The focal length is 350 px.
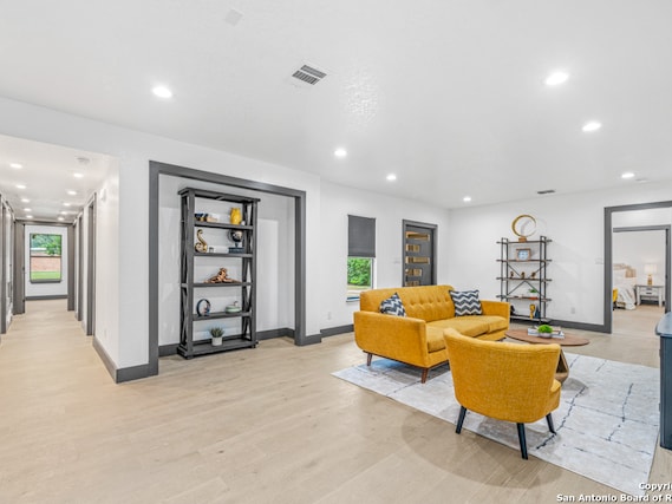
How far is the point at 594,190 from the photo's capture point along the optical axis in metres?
6.50

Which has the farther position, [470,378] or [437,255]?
[437,255]

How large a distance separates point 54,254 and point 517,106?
1383 cm

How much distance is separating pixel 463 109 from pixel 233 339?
169 inches

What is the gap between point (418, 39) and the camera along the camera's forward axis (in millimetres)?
2152

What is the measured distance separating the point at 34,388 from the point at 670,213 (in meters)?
9.23

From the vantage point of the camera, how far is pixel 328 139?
13.1ft

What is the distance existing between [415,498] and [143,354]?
124 inches

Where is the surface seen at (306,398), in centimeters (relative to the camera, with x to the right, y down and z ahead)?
(-28, 138, 328)

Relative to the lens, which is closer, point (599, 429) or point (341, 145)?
point (599, 429)

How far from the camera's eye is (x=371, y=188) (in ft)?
21.5

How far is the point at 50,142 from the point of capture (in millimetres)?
3242

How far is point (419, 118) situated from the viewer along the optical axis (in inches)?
132

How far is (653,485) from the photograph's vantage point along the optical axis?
1990 mm

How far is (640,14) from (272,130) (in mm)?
2964

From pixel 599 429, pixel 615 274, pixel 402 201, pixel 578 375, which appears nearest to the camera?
pixel 599 429

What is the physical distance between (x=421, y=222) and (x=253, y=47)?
620 cm

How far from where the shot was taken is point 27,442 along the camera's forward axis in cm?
250

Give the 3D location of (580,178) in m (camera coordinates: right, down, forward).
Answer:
(3.97, -1.19, 5.63)

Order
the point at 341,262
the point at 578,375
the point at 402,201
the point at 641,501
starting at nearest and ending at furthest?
the point at 641,501
the point at 578,375
the point at 341,262
the point at 402,201

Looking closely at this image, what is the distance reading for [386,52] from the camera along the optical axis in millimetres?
2296

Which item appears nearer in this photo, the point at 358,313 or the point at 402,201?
the point at 358,313

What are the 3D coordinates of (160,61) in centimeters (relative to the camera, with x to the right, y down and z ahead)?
(-122, -132, 244)
